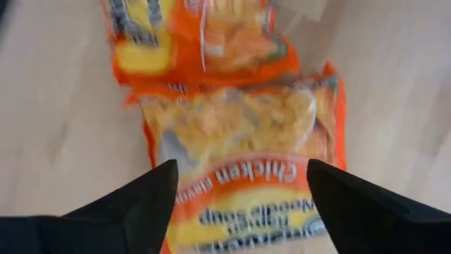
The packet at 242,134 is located 2 cm from the end effector's fingertips.
